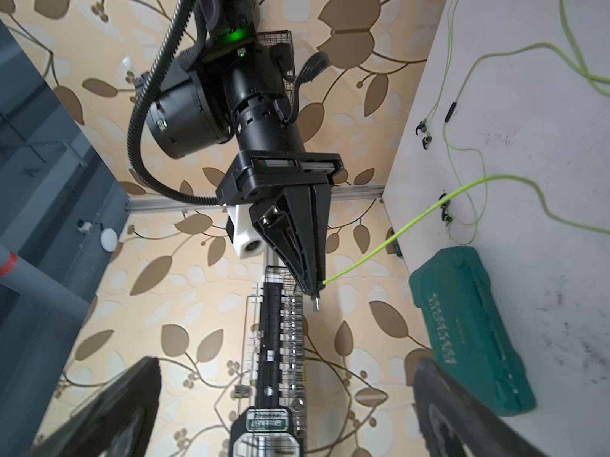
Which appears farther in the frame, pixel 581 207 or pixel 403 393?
pixel 403 393

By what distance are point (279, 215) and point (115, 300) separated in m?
0.75

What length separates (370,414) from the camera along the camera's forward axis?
58.1 centimetres

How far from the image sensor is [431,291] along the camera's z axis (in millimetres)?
533

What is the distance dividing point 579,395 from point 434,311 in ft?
0.71

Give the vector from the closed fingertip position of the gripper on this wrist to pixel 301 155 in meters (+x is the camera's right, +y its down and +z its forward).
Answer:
(0.003, -0.105, 0.111)

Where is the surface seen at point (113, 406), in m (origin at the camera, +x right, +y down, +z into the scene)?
(-0.054, 0.047, 0.068)

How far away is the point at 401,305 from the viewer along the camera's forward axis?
2.394 feet

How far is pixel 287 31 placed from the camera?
1.853ft

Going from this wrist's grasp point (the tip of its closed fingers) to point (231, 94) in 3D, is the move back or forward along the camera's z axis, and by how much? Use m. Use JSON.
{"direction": "forward", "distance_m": 0.125}

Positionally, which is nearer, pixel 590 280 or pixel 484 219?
pixel 590 280

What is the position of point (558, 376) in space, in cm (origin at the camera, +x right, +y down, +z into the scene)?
(32.2, 17.7, 35.2)

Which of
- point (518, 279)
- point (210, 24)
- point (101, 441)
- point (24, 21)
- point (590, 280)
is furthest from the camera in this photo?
point (24, 21)

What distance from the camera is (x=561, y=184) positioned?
0.33 metres

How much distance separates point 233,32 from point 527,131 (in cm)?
40.0

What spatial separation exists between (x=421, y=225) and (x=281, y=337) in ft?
1.40

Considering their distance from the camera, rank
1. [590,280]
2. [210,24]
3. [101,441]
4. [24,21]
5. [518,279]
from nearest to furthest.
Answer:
[101,441]
[210,24]
[590,280]
[518,279]
[24,21]

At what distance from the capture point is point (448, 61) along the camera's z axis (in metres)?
0.53

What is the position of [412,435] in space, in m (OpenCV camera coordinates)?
(0.226, 0.414, 0.563)

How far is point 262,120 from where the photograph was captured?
0.21m

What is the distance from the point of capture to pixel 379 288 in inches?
29.90

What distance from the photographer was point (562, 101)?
327 millimetres

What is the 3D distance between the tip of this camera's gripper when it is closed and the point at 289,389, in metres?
0.45

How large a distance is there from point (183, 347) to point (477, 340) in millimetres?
635

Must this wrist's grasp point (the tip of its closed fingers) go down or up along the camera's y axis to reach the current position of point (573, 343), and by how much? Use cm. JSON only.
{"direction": "down", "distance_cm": 7.9}

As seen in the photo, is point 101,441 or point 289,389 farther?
point 289,389

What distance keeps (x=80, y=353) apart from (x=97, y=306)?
0.12 m
